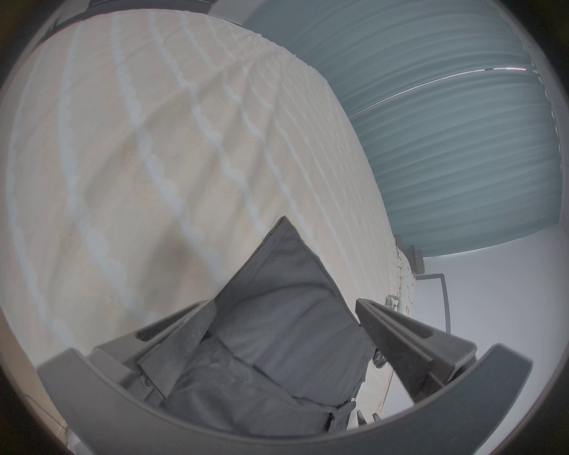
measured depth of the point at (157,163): 11.5 cm
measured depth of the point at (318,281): 24.7 cm
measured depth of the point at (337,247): 33.8 cm
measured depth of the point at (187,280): 12.0 cm
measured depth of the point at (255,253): 17.7 cm
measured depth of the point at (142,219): 10.1 cm
